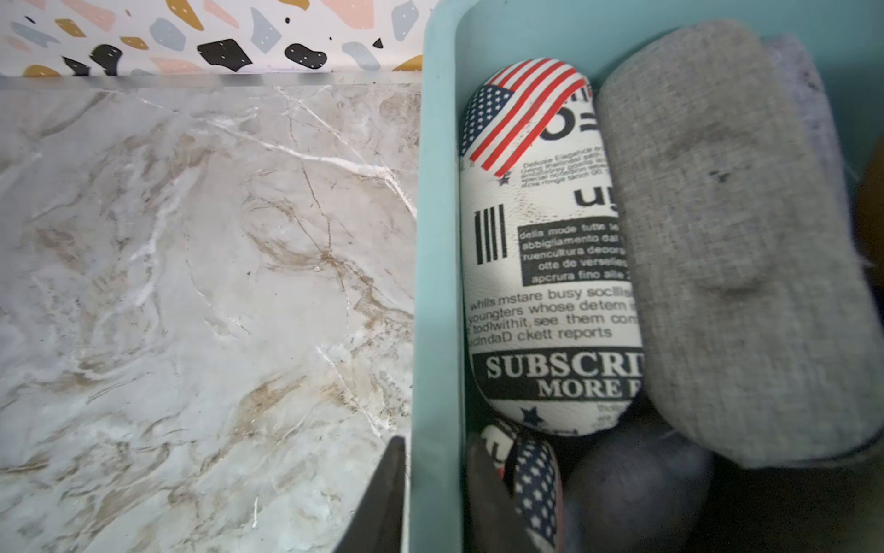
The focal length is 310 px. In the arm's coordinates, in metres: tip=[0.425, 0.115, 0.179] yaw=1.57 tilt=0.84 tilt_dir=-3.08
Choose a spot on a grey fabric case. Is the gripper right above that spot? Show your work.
Grey fabric case: at (747, 250)
Spot straight below the gripper: (437, 452)
Offset right in the image ≈ 0.097 m
Offset up in the image ≈ 0.055 m
Image right, in the arm's axes = (cos(yaw), sin(yaw)) = (cos(1.57), sin(1.57)) = (0.001, 1.000)
Image up, in the arm's axes = (-sin(yaw), cos(yaw)) = (-1.000, 0.001)
Move = offset right × image right + offset up × image up = 0.097 × (0.001, 1.000) + 0.055 × (-1.000, 0.001) = (-0.055, 0.097) m
Target = tip + move = (0.425, 0.115) + (-0.055, 0.097) = (0.370, 0.212) m
Length of the move = √((-0.055)² + 0.097²) = 0.112 m
Lined up (within 0.02 m)? 0.112 ≥ 0.02, so no
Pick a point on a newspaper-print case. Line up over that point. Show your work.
Newspaper-print case: at (539, 268)
Spot straight below the gripper: (437, 452)
Offset right in the image ≈ 0.037 m
Offset up in the image ≈ 0.056 m
Image right, in the arm's axes = (cos(yaw), sin(yaw)) = (cos(1.57), sin(1.57)) = (0.001, 1.000)
Image up, in the arm's axes = (-sin(yaw), cos(yaw)) = (-1.000, 0.001)
Move = offset right × image right + offset up × image up = 0.037 × (0.001, 1.000) + 0.056 × (-1.000, 0.001) = (-0.056, 0.037) m
Target = tip + move = (0.425, 0.115) + (-0.056, 0.037) = (0.369, 0.152) m
Length of the move = √((-0.056)² + 0.037²) = 0.067 m
Lined up before the move (within 0.02 m)? 0.067 ≥ 0.02, so no
